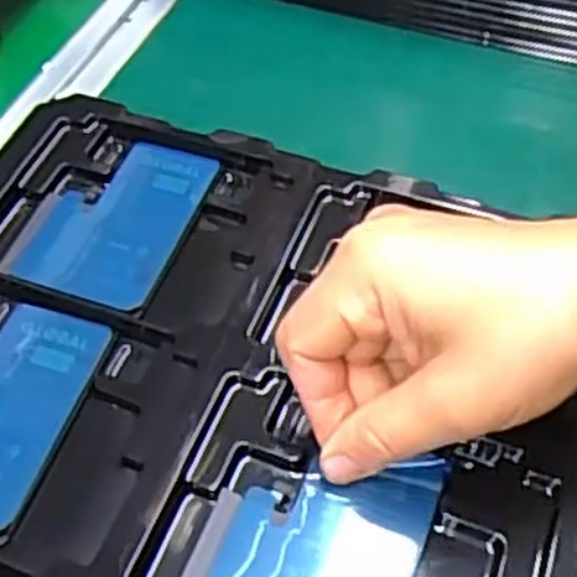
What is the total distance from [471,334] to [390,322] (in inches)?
0.99

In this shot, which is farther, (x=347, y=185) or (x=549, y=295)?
(x=347, y=185)

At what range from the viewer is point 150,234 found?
38.5cm

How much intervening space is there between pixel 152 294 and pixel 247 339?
49 mm

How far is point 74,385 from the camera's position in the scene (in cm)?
34.1

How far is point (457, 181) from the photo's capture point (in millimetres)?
450

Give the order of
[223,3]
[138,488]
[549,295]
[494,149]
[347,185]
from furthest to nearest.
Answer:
[223,3], [494,149], [347,185], [138,488], [549,295]

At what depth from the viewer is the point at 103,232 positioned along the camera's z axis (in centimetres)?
38.5

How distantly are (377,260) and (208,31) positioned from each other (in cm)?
28.6

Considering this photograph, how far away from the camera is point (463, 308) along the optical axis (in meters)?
0.274

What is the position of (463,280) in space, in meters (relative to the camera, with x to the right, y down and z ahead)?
(0.052, -0.003, 0.277)

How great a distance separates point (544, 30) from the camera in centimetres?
48.2

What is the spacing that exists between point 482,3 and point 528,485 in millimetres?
271

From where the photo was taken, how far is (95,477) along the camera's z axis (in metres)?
0.323

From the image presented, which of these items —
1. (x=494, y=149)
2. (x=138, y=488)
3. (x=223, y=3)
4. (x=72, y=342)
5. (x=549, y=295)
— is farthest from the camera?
(x=223, y=3)

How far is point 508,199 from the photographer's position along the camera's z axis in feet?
1.455

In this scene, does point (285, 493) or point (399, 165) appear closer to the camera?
point (285, 493)

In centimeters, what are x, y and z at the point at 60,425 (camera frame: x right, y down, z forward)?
(-8.3, 5.0, 33.2)

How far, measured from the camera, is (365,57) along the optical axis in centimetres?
49.5

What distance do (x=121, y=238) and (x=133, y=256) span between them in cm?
1.1

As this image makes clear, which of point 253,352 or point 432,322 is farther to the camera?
point 253,352

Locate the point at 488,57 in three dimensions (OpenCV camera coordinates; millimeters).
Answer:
(107, -124, 493)

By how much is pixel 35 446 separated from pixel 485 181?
247mm
